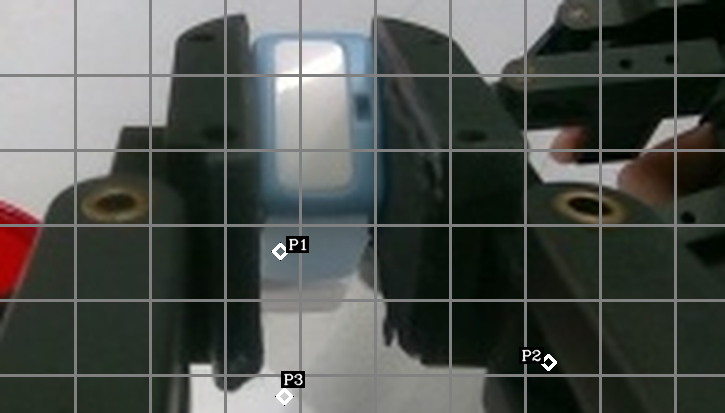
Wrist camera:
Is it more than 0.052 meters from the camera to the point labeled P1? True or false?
True

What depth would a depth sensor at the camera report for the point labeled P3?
Around 0.237 meters

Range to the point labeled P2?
Around 0.082 meters

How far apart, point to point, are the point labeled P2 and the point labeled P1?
Around 0.041 meters

